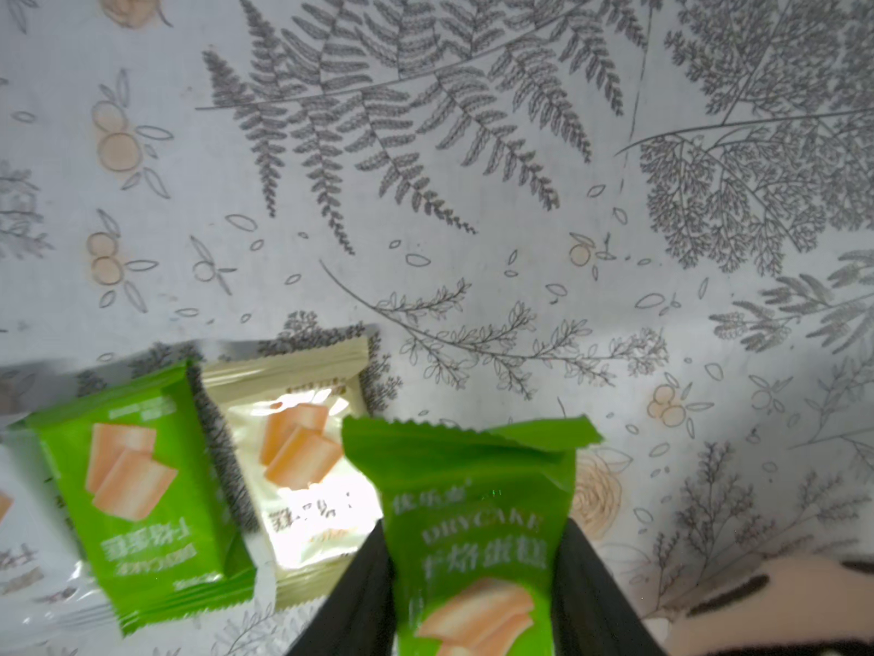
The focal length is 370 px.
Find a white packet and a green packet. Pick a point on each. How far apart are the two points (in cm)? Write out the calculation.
White packet: at (41, 597), depth ≈ 12.9 cm
Green packet: at (125, 447), depth ≈ 11.9 cm
Gap in the image plane ≈ 6.5 cm
Depth gap = 12.9 − 11.9 = 1.0 cm
Distance = √(gap in the image plane² + depth gap²) = √(6.5² + 1.0²) = 6.6 cm
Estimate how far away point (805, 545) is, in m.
0.161
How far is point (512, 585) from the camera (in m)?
0.082
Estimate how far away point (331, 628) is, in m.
0.061
